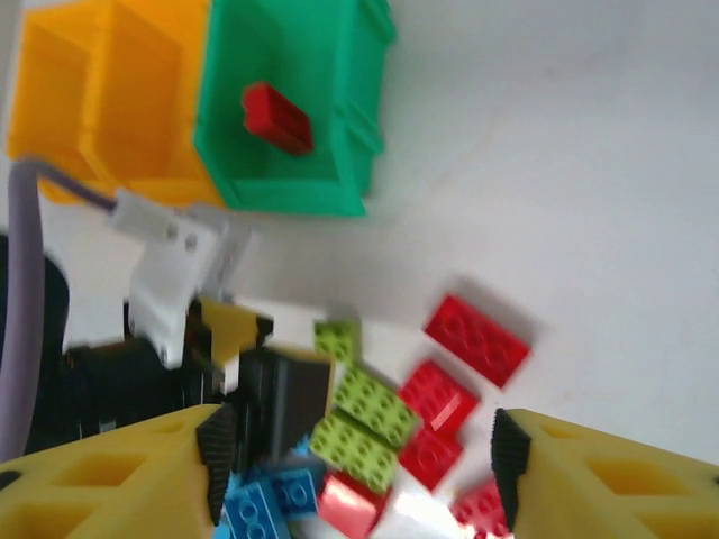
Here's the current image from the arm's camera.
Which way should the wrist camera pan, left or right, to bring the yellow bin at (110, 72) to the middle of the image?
left

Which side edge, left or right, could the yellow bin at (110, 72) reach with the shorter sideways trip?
left

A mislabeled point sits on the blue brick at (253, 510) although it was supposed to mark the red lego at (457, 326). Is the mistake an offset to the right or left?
left

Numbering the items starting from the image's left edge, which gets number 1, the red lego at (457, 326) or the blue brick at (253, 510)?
the blue brick

